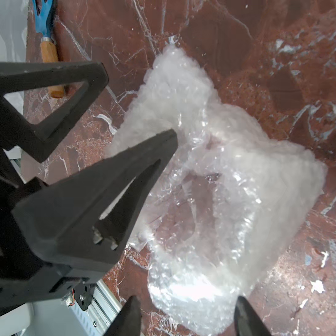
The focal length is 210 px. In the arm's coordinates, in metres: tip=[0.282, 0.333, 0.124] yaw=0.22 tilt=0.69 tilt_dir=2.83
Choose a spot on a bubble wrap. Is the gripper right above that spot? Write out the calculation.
Bubble wrap: at (219, 195)
Spot straight below the gripper: (208, 283)
Gap right in the image ≈ 0.003 m
Gap up in the image ≈ 0.043 m
Image right, in the arm's axes = (cos(yaw), sin(yaw)) = (cos(0.22), sin(0.22)) = (0.976, 0.218)
Image up, in the arm's axes = (-sin(yaw), cos(yaw)) = (-0.218, 0.976)
Move = gap right × image right + gap up × image up = 0.003 × (0.976, 0.218) + 0.043 × (-0.218, 0.976) = (-0.006, 0.043) m
New position = tip + move = (0.282, 0.333) + (-0.006, 0.043) = (0.276, 0.376) m
Distance to move = √((-0.006)² + 0.043²) = 0.043 m
Lined up (within 0.02 m)? 0.043 ≥ 0.02, so no
